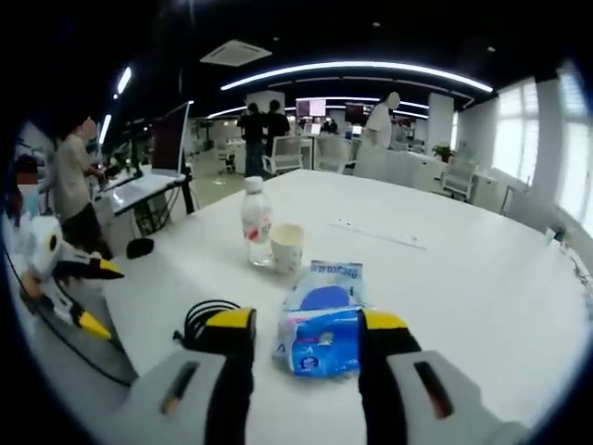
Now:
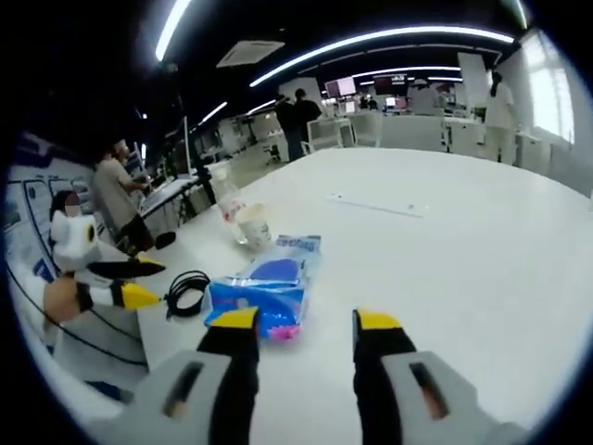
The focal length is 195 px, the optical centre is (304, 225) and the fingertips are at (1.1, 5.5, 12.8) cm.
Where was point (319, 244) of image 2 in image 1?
[360, 271]
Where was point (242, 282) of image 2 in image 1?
[303, 314]
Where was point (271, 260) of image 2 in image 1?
[317, 287]
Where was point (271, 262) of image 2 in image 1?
[319, 290]
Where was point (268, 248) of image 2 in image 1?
[300, 274]
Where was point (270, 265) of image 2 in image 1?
[318, 293]
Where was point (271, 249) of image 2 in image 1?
[305, 275]
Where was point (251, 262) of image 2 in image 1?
[293, 290]
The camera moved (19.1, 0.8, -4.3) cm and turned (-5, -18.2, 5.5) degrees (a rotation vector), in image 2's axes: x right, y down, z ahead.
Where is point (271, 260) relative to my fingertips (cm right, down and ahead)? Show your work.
In image 1: (317, 287)
Lens distortion: small
Corrected for the turn = (317, 287) rotated by (5, 18.2, -5.5) degrees = (387, 268)
Disparity in x = 387 - 271 = 116 px
Pixels from centre = 387 - 304 = 83 px
Depth = (focal length · move right - pixels from centre · move ahead) / disparity = (195 · 19.1 - 83 · (-4.3)) / 116 = (3724.5 - (-356.9)) / 116 = 4081.4 / 116 = 35.2 cm
Right of the camera ≈ -6.3 cm
Down from the camera ≈ 6.3 cm
Offset = (right, down, depth) - fingertips = (-6.3, 6.3, 35.2) - (1.1, 5.5, 12.8) = (-7.4, 0.8, 22.4) cm
If I closed now, would that point be between the fingertips? no
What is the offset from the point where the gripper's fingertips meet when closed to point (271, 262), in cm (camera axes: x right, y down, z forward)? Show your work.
In image 1: (319, 290)
Lens distortion: small
Corrected for the turn = (319, 290) rotated by (5, 18.2, -5.5) degrees = (390, 271)
Disparity in x = 390 - 271 = 119 px
Pixels from centre = 390 - 304 = 86 px
Depth = (focal length · move right - pixels from centre · move ahead) / disparity = (195 · 19.1 - 86 · (-4.3)) / 119 = (3724.5 - (-369.8)) / 119 = 4094.3 / 119 = 34.4 cm
Right of the camera ≈ -6.0 cm
Down from the camera ≈ 6.7 cm
Offset = (right, down, depth) - fingertips = (-6.0, 6.7, 34.4) - (1.1, 5.5, 12.8) = (-7.1, 1.2, 21.6) cm
If I closed now, would that point be between the fingertips? no
